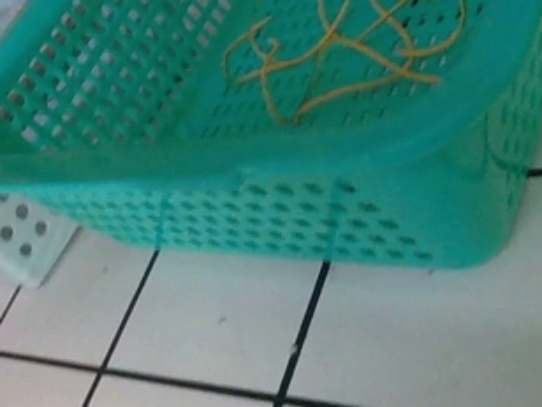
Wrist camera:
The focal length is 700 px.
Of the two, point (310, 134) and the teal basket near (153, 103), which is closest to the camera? point (310, 134)
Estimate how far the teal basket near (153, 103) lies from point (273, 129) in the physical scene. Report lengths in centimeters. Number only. 7.3
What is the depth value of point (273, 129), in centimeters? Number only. 35.3
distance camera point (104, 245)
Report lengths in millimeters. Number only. 371
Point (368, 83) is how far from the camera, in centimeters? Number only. 33.1
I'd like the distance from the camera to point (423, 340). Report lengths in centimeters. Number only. 24.2
